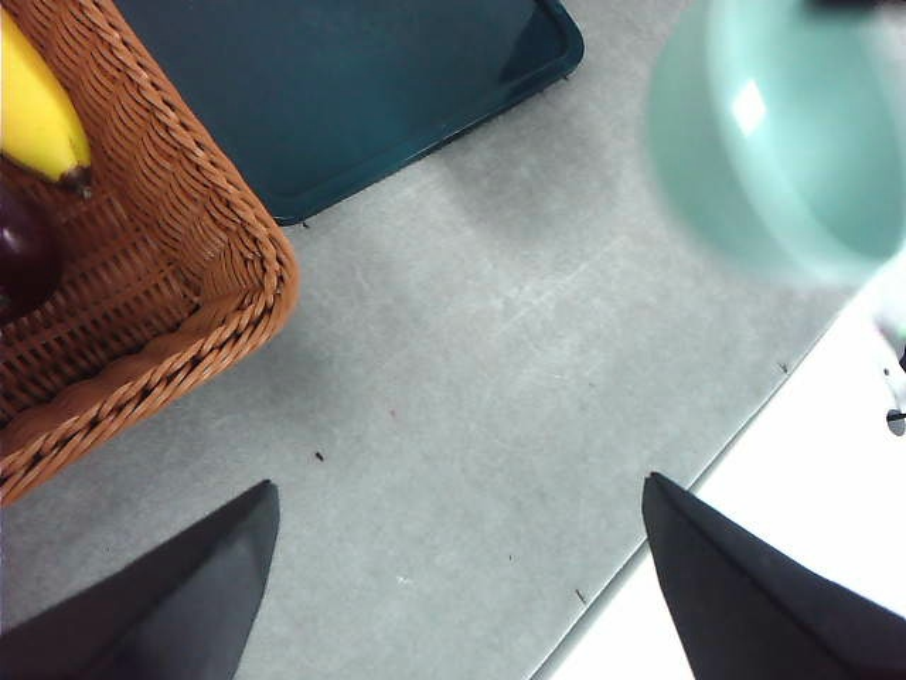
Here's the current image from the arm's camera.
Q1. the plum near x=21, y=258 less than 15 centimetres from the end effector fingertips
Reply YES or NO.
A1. NO

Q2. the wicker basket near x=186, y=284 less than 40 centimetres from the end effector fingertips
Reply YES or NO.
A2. YES

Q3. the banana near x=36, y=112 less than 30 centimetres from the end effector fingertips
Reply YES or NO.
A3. YES

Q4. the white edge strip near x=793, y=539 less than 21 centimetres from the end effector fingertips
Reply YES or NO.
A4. NO

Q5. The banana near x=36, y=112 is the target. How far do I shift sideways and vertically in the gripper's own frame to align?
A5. 17.2 centimetres left, 6.6 centimetres up

